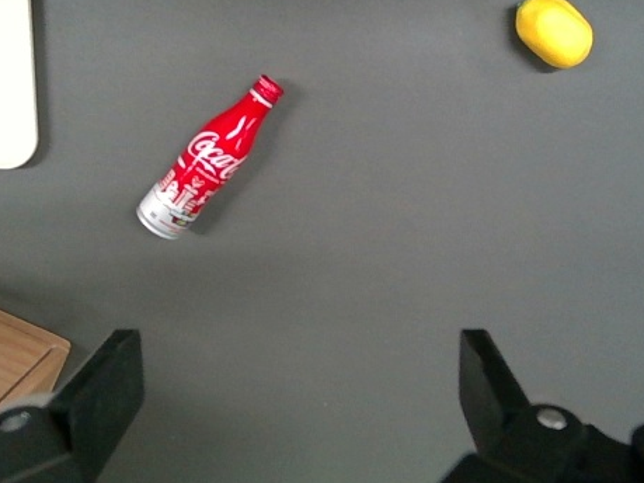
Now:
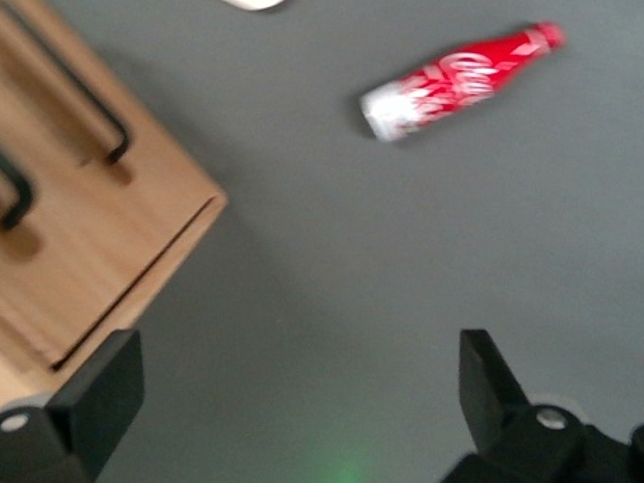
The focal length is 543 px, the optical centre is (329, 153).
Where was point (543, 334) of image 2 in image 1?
[418, 353]
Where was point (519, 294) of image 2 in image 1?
[376, 324]
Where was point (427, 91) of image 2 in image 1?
[185, 180]
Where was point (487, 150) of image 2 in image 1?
[278, 206]
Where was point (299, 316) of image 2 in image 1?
[186, 428]
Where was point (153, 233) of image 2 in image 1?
out of view
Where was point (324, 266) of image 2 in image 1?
[186, 371]
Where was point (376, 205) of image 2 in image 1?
[205, 296]
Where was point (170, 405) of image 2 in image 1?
out of view
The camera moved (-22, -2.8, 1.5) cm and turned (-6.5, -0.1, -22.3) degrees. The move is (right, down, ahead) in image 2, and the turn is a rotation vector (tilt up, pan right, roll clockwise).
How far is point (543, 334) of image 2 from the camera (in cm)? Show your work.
Same point in image 1: (418, 353)
Lens distortion: small
Corrected for the turn = (418, 353) rotated by (6.5, 0.1, 22.3) degrees = (348, 305)
Disparity in x = 348 - 543 = -195 px
Pixels from centre = 348 - 329 = 19 px
Depth = (focal length · move right - pixels from centre · move ahead) / disparity = (543 · (-22) - 19 · 1.5) / (-195) = (-11946 - 28.5) / (-195) = -11974.5 / (-195) = 61.4 cm
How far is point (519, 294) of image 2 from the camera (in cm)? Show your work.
Same point in image 1: (376, 324)
Lens distortion: small
Corrected for the turn = (376, 324) rotated by (6.5, 0.1, 22.3) degrees = (321, 265)
Disparity in x = 321 - 519 = -198 px
Pixels from centre = 321 - 329 = -8 px
Depth = (focal length · move right - pixels from centre · move ahead) / disparity = (543 · (-22) - (-8) · 1.5) / (-198) = (-11946 - (-12)) / (-198) = -11934 / (-198) = 60.3 cm
